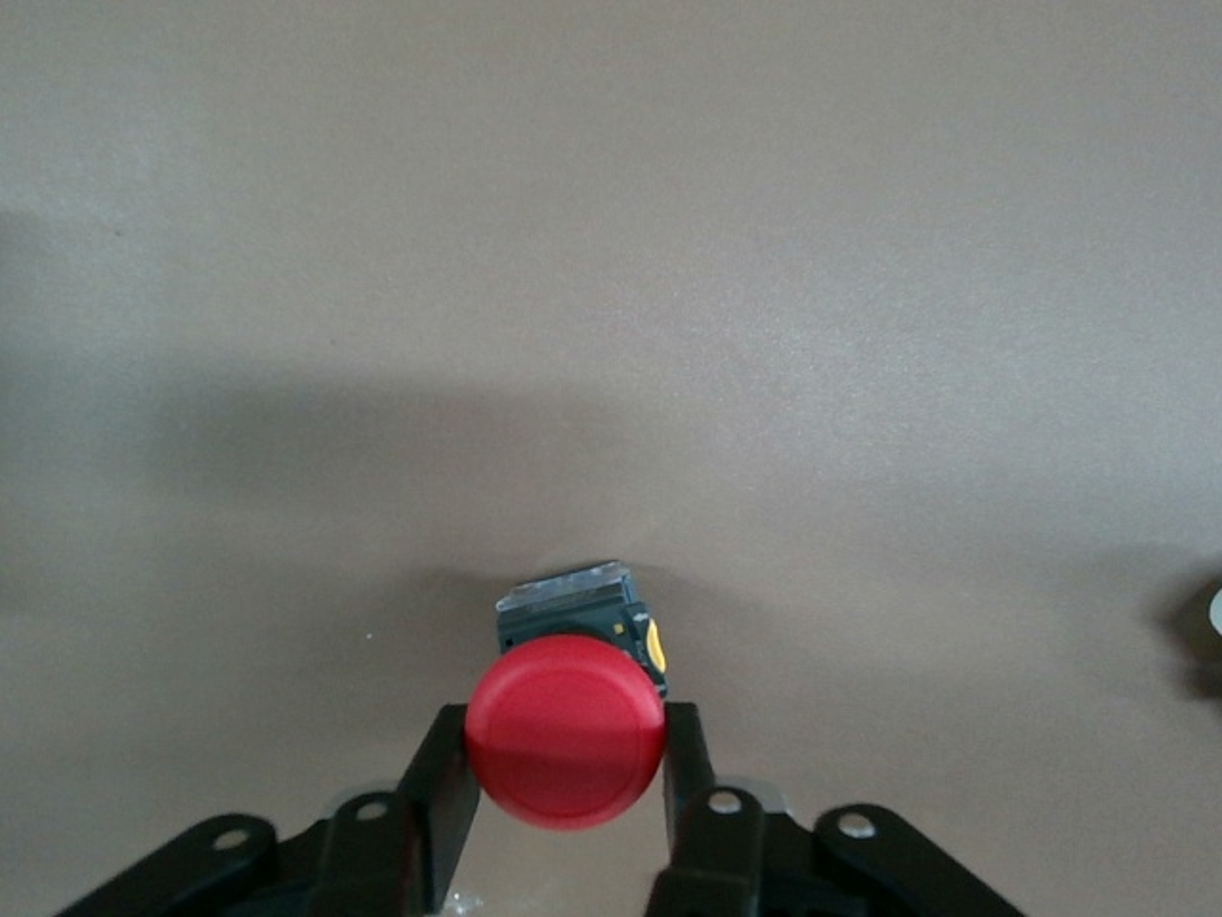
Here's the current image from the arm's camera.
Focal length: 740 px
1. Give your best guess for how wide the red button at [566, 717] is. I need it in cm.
3.8cm
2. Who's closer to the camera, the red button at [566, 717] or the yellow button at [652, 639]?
The red button
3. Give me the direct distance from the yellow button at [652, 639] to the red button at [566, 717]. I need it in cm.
4.7cm
